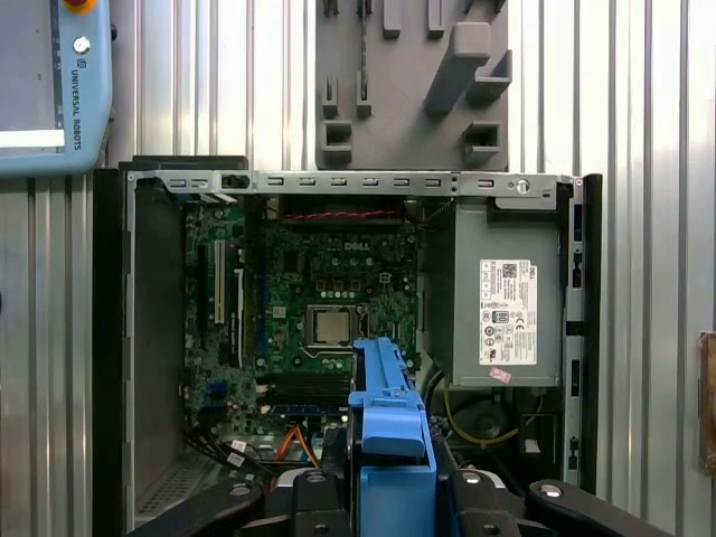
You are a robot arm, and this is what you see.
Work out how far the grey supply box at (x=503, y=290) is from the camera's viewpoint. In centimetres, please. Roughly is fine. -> approx. 33 cm
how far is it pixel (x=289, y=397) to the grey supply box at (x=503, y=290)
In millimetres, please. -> approx. 249 mm
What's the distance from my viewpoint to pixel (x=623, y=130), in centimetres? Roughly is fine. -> approx. 48 cm
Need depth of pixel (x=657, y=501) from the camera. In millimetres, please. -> approx. 486 mm
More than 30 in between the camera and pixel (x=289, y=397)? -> nope
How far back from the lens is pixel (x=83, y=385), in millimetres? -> approx. 481 mm
